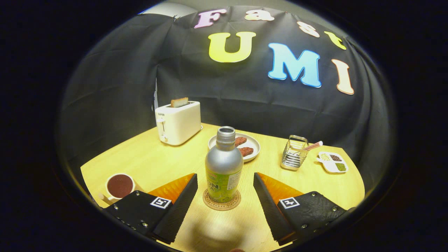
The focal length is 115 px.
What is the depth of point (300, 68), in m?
0.436
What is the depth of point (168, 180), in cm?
26.9
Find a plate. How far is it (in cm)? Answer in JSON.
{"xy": [253, 144], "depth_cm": 43.9}
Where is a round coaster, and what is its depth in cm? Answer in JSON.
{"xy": [222, 204], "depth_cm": 20.7}
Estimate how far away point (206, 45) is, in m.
0.559
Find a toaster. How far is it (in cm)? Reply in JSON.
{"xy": [179, 121], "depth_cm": 42.5}
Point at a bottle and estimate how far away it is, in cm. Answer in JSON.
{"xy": [224, 166], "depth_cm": 14.6}
